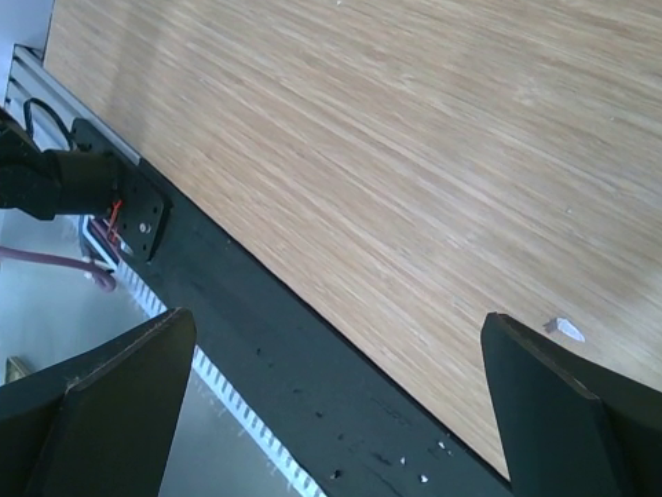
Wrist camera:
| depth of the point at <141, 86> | 0.527 m |
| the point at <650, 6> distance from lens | 0.244 m |
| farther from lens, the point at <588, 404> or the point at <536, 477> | the point at <536, 477> |
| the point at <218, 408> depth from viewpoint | 0.467 m |
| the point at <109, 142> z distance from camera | 0.562 m |
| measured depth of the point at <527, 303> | 0.289 m |
